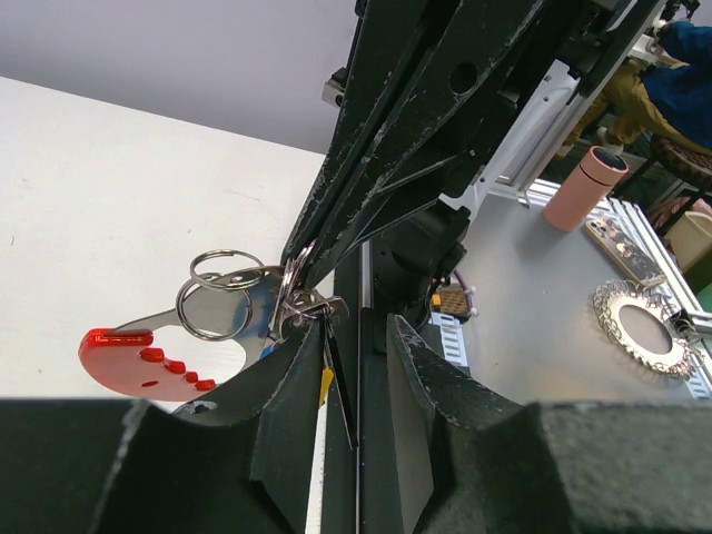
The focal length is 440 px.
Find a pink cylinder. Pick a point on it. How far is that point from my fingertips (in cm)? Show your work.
Where the fingertips would meet: at (353, 324), depth ~ 14.9 cm
Pink cylinder: at (602, 167), depth ~ 66.2 cm
Forward = object depth - fingertip depth = 66.2 - 14.9 = 51.3 cm
Right of the fingertips ~ 37.5 cm
Down from the fingertips ~ -18.0 cm
Distance = sqrt(forward**2 + right**2 + down**2) = sqrt(51.3**2 + 37.5**2 + (-18.0)**2) = 66.0 cm
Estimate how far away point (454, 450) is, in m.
0.047
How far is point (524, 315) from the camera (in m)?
0.591
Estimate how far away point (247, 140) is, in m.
0.668
